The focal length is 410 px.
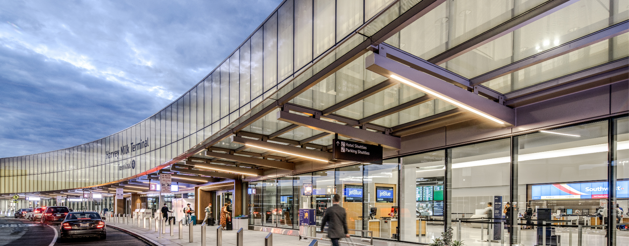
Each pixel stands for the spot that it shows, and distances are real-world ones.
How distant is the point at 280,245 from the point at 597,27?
11.9m

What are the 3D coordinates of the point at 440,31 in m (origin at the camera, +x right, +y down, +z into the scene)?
(2.20, -1.59, 7.22)

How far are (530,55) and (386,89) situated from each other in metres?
2.91

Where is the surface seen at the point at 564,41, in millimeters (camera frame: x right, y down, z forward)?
(4008, -1306, 6633)

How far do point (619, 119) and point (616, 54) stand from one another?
1627 millimetres

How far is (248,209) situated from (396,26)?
22.5 metres

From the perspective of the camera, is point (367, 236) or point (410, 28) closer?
point (410, 28)

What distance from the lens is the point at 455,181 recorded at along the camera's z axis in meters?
14.8

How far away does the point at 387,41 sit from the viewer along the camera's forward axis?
8125mm

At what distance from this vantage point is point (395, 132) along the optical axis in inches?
517

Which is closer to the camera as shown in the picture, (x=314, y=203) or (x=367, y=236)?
(x=367, y=236)

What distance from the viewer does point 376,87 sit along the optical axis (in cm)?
840

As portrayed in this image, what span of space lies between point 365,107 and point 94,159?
182ft

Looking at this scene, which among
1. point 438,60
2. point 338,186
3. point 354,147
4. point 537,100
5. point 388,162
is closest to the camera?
point 438,60

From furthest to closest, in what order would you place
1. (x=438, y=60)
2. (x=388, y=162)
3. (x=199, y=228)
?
1. (x=199, y=228)
2. (x=388, y=162)
3. (x=438, y=60)

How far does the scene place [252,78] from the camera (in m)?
16.6

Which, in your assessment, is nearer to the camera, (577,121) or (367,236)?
(577,121)

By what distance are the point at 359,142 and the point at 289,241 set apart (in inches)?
260

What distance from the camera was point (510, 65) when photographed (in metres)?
7.45

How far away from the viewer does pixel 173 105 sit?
32500 millimetres

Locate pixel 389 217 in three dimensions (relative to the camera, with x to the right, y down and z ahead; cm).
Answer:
(259, 328, 1438)

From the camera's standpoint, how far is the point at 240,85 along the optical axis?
18.2 metres

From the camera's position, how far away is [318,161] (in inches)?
730
